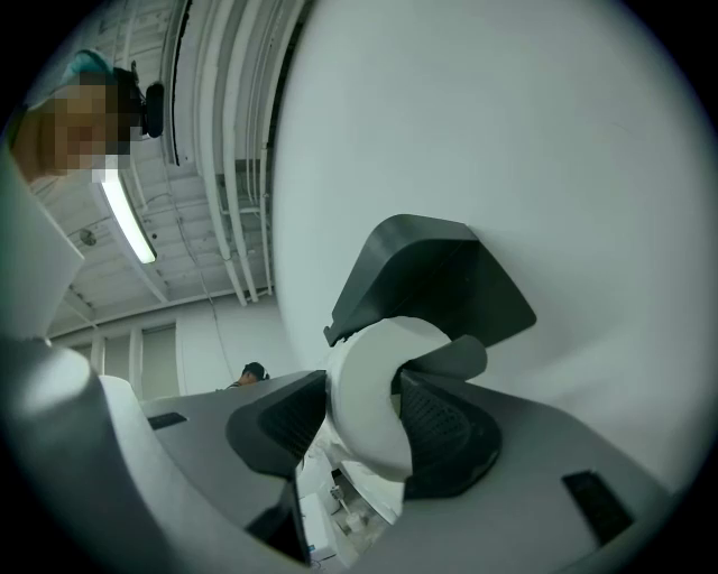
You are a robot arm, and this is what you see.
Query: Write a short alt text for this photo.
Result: Gripper at a white roll on a wall-mounted holder
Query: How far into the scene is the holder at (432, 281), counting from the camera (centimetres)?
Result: 16.1
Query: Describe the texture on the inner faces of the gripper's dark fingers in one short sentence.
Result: They are covered in a pattern of small raised bumps or dimples.
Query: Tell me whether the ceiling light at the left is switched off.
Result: No, it's lit.
